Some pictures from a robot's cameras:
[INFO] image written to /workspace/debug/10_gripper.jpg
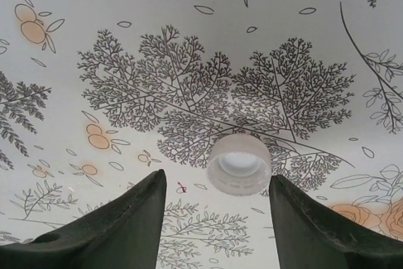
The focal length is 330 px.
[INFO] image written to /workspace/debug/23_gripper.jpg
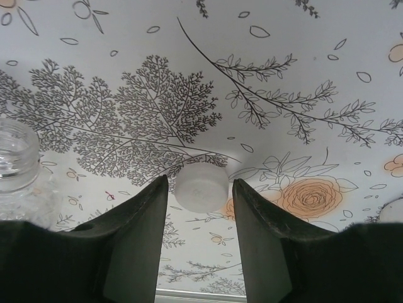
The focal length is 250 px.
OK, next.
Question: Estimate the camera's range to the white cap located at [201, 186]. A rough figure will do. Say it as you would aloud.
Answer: Fourteen centimetres.

